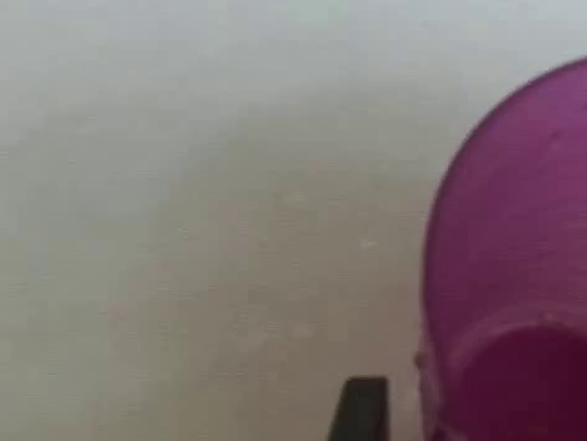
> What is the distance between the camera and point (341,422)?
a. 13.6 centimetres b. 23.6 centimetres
a. 13.6 centimetres
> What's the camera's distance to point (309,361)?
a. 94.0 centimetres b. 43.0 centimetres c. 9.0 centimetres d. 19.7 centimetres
d. 19.7 centimetres
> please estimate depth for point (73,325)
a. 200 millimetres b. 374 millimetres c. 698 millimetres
a. 200 millimetres
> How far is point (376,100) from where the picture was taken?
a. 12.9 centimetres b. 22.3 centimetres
b. 22.3 centimetres
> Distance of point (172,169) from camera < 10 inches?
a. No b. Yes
b. Yes
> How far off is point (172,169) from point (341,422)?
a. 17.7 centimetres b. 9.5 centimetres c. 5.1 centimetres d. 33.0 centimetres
b. 9.5 centimetres
